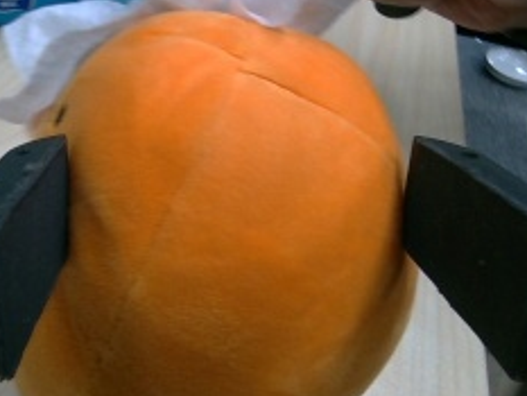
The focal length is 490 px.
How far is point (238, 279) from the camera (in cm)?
8.2
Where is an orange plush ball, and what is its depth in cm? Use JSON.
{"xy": [225, 211], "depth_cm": 8.3}
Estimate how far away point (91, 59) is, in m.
0.10
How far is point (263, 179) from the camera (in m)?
0.08
